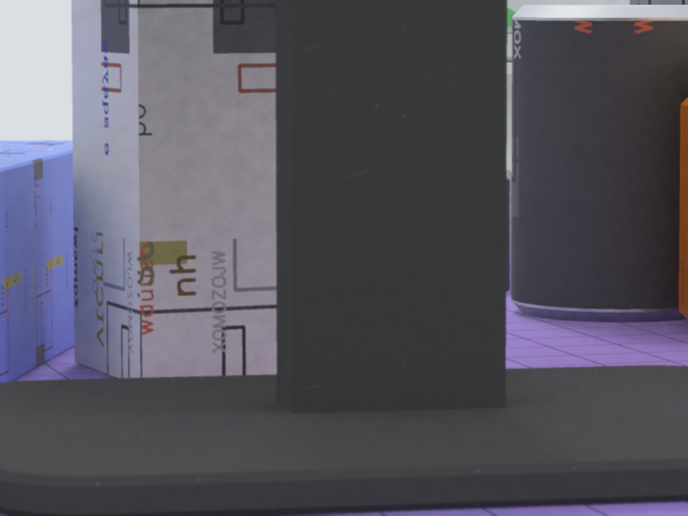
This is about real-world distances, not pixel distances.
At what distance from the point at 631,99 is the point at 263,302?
205 millimetres

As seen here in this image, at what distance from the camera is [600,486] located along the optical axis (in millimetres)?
682

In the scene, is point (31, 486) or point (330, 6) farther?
point (330, 6)

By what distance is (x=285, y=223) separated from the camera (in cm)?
76.6

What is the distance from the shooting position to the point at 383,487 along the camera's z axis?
673 millimetres

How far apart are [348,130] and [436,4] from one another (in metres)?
0.038

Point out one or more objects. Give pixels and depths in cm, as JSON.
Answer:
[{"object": "can", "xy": [597, 160], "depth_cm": 104.8}]

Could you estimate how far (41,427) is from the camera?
73.7 centimetres

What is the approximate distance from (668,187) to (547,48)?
0.064 meters

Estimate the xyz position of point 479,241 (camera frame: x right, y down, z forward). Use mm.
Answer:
(34, -4, 765)

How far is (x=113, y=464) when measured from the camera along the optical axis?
2.228ft

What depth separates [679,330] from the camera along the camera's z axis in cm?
103.1

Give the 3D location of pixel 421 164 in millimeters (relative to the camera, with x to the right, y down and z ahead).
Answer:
(20, -23, 761)

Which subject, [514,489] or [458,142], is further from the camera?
[458,142]

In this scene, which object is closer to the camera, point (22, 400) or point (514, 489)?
point (514, 489)

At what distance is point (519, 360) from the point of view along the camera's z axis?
950mm

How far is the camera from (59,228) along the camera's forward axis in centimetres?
96.1
